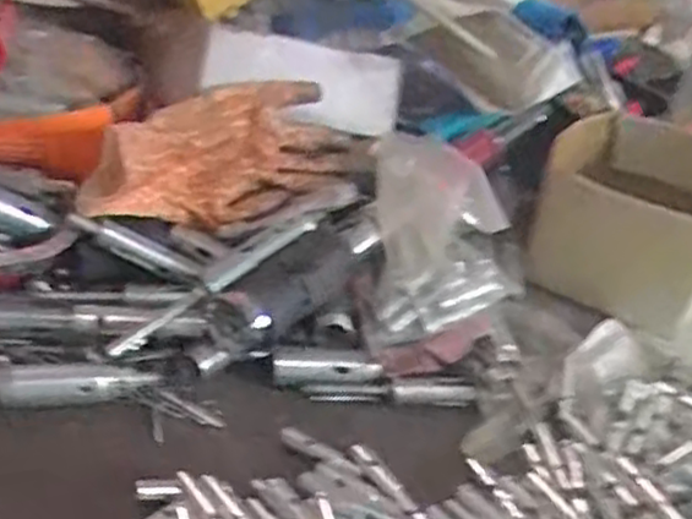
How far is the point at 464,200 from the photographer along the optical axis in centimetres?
58.8

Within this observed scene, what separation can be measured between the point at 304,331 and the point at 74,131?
20.0 cm

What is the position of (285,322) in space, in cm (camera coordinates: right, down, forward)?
(-3.8, 4.0, 53.6)

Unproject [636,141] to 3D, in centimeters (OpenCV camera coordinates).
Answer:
(24.3, -9.9, 74.6)

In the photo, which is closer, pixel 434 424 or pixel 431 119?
pixel 434 424

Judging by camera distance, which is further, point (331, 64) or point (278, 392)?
point (331, 64)

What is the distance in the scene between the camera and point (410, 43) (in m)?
0.69

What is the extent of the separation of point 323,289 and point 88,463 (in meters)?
0.19

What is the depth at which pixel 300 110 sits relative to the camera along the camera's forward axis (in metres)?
0.62

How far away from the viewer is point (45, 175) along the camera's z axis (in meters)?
0.55

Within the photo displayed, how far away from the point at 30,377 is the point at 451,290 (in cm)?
27.4

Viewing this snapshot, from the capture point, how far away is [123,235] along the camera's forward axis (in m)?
0.55

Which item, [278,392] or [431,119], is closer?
[278,392]

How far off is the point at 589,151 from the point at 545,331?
0.674 feet

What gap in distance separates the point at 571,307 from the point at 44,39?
18.26 inches

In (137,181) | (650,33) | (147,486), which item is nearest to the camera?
(147,486)

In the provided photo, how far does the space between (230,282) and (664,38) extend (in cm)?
80.4

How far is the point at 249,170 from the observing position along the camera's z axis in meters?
0.59

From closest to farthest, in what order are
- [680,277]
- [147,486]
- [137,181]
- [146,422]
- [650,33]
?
[147,486] → [146,422] → [137,181] → [680,277] → [650,33]

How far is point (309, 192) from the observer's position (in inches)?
23.24

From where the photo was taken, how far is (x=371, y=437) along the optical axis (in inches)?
22.23

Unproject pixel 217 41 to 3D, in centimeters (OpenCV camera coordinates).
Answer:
(-9.3, -15.8, 61.2)

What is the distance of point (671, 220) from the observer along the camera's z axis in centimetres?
63.8
